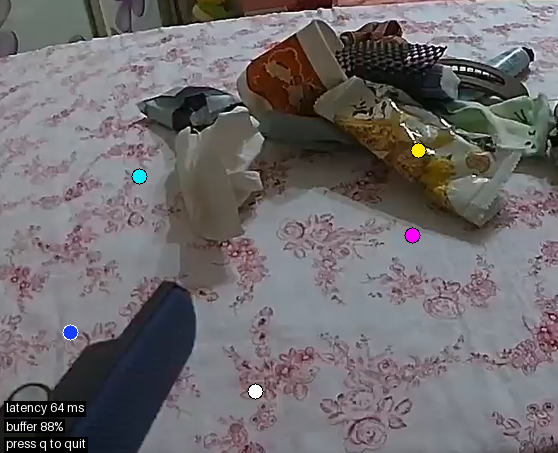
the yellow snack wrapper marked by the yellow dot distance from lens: 32.1 cm
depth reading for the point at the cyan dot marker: 40.6 cm
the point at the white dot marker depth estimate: 24.8 cm
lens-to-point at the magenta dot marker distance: 30.7 cm
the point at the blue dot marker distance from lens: 29.3 cm
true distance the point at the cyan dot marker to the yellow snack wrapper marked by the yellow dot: 21.6 cm
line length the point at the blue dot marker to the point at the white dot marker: 12.2 cm
